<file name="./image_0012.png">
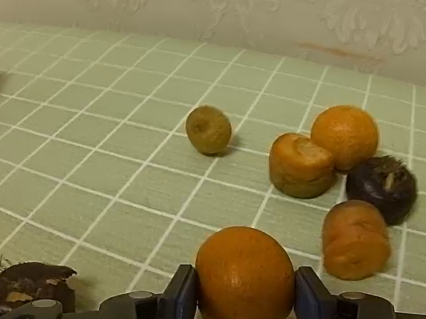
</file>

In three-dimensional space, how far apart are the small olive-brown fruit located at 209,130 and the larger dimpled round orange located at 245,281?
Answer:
roughly 14 cm
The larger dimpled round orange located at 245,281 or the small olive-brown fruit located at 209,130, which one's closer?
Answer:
the larger dimpled round orange
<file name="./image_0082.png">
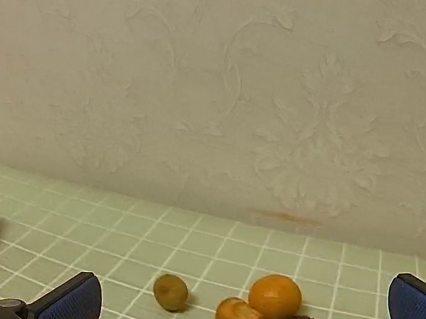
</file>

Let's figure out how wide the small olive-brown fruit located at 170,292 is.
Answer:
roughly 3 cm
